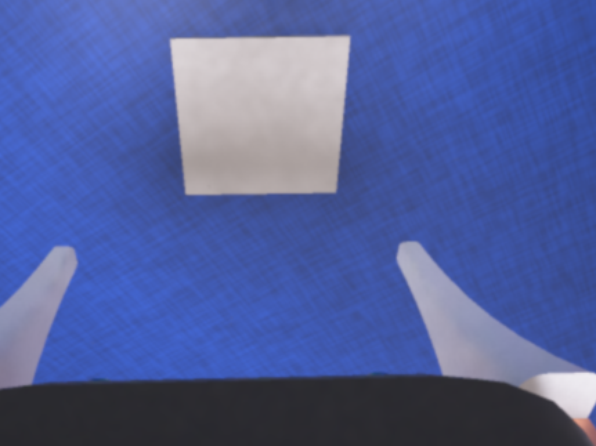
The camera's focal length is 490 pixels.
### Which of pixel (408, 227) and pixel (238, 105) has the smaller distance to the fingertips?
pixel (238, 105)

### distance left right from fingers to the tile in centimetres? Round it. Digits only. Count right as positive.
1

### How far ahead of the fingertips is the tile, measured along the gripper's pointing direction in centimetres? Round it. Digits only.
9

